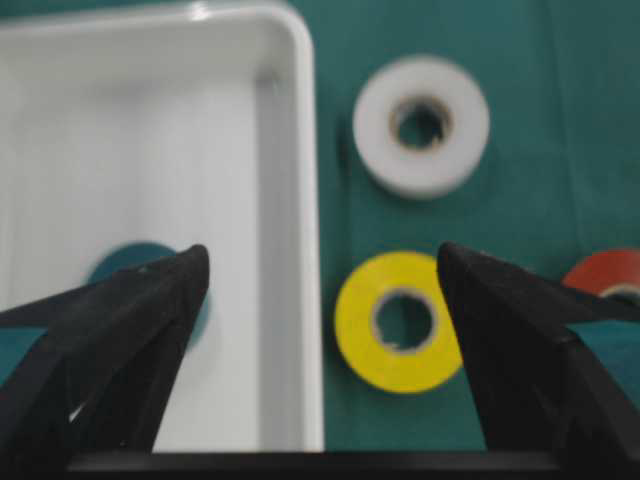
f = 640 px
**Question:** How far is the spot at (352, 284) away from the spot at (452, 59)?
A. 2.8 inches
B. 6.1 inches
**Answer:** B. 6.1 inches

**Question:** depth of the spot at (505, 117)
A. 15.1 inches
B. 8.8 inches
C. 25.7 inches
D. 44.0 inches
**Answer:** A. 15.1 inches

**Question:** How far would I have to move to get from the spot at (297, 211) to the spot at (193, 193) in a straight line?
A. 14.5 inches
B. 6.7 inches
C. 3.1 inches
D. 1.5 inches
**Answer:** C. 3.1 inches

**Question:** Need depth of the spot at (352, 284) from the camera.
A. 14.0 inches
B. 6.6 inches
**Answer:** A. 14.0 inches

